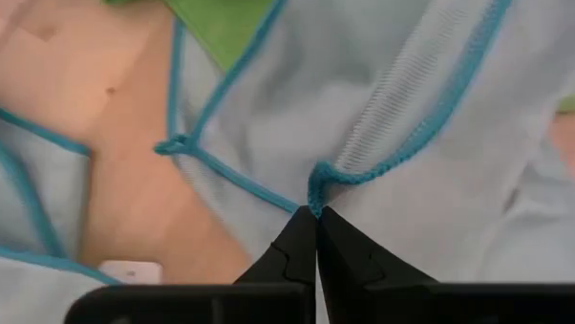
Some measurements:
How much further away from here is the surface at (49, 216) than the surface at (88, 298)?
[A] 13.6cm
[B] 55.9cm
[C] 34.9cm
[D] 21.8cm
A
